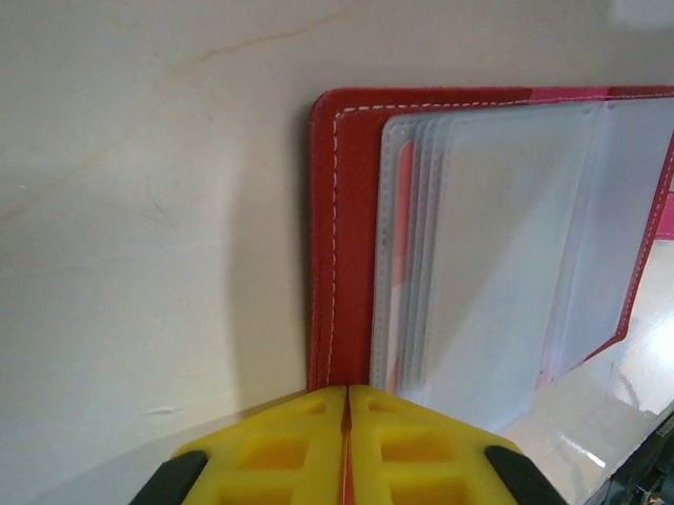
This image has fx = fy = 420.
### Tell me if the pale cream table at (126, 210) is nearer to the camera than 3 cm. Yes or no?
no

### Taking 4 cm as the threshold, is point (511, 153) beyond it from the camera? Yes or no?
yes

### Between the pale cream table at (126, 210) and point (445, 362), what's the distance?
8.2 cm

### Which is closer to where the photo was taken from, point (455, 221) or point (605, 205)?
point (455, 221)

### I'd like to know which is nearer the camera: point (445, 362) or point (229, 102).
point (229, 102)

